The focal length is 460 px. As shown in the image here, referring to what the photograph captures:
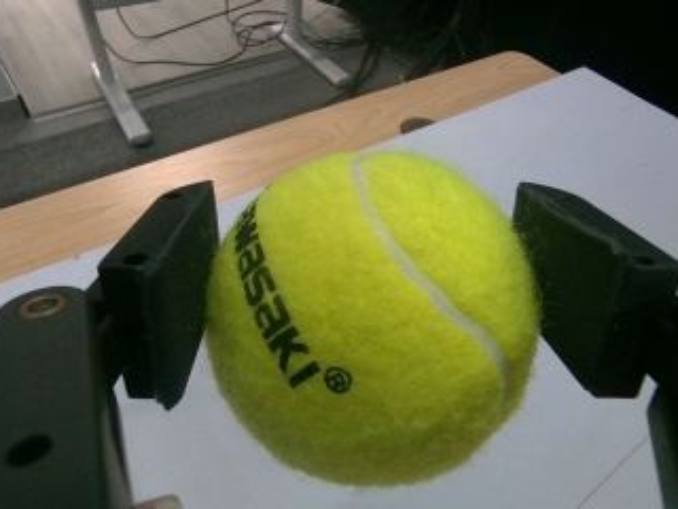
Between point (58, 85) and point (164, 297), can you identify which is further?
point (58, 85)

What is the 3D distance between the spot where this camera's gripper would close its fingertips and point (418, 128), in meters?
0.414

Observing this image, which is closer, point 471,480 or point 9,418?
point 9,418

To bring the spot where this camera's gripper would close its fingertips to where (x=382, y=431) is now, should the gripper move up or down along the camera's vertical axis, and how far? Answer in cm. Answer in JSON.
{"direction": "down", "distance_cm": 3.5}

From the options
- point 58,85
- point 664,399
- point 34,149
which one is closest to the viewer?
point 664,399

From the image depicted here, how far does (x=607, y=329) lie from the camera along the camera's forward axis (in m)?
0.081

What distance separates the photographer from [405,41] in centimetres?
184.3

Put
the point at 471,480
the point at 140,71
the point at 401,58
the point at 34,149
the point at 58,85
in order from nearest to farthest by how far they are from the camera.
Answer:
the point at 471,480 → the point at 34,149 → the point at 58,85 → the point at 140,71 → the point at 401,58

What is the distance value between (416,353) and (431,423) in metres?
0.012

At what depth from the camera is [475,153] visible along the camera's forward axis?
1.426ft

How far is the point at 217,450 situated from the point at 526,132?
41.0 cm

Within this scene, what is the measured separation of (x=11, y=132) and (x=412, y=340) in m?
1.761

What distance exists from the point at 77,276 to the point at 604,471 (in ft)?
1.130

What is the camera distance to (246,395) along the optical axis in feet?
0.290

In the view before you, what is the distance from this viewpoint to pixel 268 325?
8.5 cm

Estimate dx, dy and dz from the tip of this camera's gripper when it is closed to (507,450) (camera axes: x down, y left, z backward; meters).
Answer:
(0.114, -0.090, -0.148)

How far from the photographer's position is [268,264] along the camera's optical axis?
0.087m

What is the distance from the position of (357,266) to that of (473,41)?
5.185ft

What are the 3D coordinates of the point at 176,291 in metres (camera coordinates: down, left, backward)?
(0.007, 0.030, -0.084)

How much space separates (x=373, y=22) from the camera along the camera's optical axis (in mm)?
1942

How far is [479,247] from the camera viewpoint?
0.085 metres

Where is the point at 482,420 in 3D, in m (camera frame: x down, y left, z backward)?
(0.029, -0.025, -0.081)

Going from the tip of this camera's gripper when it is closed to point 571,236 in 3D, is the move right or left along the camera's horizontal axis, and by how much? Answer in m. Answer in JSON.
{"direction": "right", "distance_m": 0.041}

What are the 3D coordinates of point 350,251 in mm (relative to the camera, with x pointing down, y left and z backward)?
(-1, -2, -81)

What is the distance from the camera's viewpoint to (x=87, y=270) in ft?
1.021

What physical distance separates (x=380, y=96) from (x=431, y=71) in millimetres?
1162

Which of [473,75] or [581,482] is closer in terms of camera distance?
[581,482]
